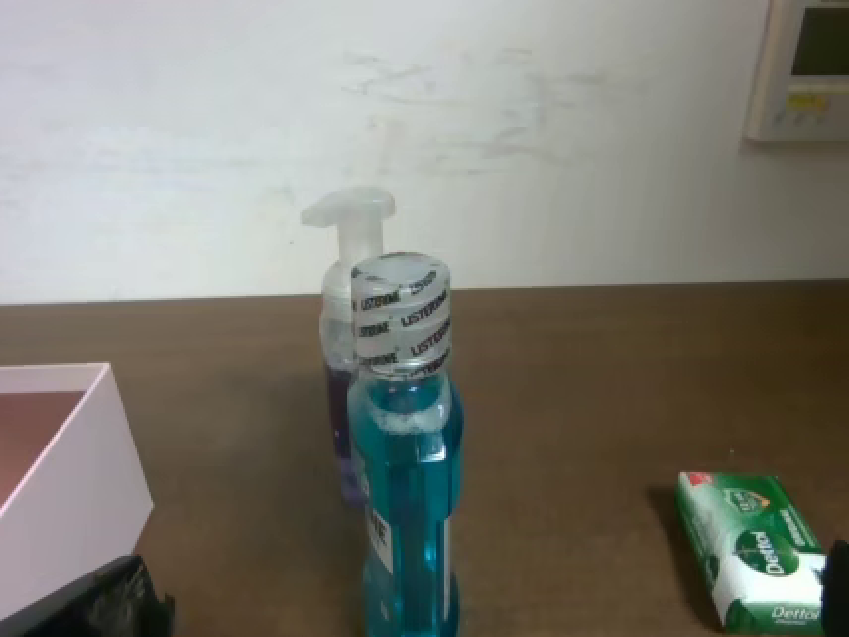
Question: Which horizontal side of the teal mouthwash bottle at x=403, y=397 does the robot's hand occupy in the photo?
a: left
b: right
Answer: b

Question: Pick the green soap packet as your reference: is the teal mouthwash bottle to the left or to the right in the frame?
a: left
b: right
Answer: a

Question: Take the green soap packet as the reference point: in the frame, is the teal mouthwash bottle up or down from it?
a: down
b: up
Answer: b

